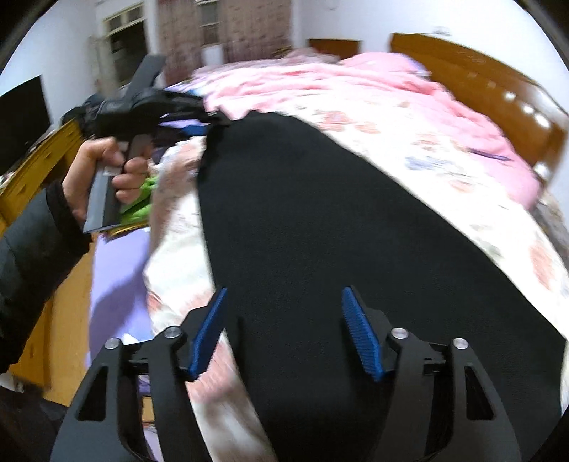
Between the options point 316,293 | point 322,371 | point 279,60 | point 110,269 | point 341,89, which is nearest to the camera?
point 322,371

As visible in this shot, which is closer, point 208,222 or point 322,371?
point 322,371

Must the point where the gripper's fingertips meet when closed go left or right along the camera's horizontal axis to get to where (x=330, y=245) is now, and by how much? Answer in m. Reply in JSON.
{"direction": "right", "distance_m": 0.036}

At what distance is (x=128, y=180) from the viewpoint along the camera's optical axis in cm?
18.5

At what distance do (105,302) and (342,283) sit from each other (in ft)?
1.15

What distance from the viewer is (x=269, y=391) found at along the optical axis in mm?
112

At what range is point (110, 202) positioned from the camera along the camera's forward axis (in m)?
0.17

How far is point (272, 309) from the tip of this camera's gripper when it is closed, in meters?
0.03

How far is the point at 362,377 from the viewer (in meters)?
0.11

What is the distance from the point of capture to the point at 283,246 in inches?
7.27

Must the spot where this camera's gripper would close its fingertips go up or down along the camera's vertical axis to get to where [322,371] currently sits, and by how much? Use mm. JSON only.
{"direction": "down", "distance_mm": 48}

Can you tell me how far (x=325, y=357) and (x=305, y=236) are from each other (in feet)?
0.33

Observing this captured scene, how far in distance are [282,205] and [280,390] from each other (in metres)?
0.16

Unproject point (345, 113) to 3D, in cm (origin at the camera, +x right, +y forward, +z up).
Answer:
(13.2, 41.9, 27.2)

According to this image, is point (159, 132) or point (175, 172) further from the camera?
point (175, 172)

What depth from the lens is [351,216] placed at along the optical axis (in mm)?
200

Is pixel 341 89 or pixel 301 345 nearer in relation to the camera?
pixel 301 345

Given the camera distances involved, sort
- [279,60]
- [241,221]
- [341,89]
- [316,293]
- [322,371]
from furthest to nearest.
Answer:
[279,60] > [341,89] > [241,221] > [316,293] > [322,371]

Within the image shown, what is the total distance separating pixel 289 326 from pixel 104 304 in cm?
31.5

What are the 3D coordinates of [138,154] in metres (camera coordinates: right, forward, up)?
(-0.163, 0.193, 0.092)

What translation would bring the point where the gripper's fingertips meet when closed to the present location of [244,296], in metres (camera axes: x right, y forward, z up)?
(-0.032, 0.030, -0.008)

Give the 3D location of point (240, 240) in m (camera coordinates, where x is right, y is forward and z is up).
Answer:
(-0.040, 0.193, -0.003)

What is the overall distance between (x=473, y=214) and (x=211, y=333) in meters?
0.34

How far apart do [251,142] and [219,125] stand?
0.06 meters

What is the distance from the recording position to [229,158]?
10.66 inches

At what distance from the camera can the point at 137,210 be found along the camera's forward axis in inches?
13.14

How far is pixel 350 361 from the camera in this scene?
0.12 m
